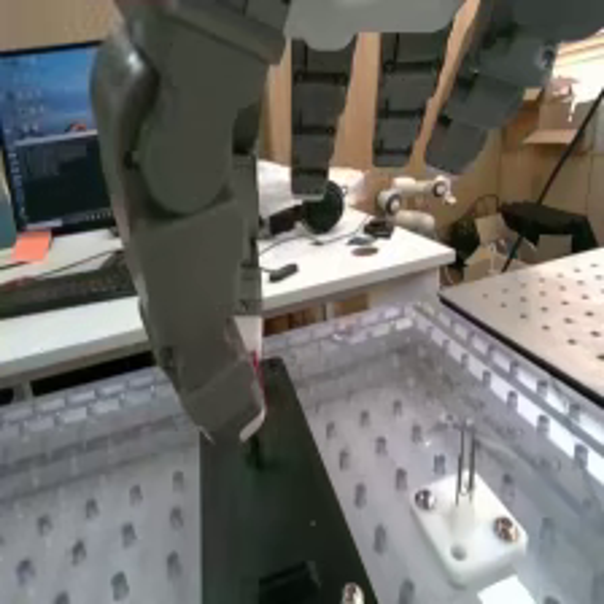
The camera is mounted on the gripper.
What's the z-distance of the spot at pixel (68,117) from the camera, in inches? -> Roughly 34.2 inches from the viewpoint.
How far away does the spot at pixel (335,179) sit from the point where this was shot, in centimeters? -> Roughly 109.6 centimeters.
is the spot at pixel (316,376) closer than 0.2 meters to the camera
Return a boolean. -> false
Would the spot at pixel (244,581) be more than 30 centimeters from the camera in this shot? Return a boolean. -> false
